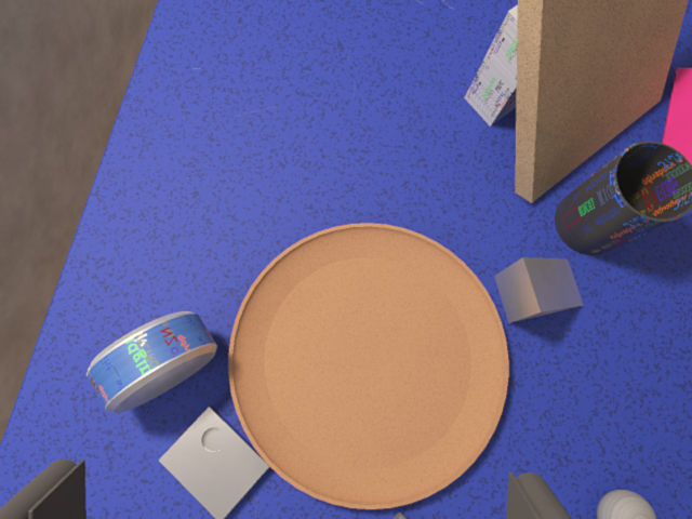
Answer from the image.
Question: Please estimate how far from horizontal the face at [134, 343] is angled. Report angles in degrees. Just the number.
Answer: 5

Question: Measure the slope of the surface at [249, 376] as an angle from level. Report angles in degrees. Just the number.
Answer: 23

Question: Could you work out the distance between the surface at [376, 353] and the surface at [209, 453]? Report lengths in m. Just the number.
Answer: 0.149

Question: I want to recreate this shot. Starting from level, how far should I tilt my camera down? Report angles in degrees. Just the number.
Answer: 76

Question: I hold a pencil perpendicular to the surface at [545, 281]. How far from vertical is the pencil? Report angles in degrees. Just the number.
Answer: 44

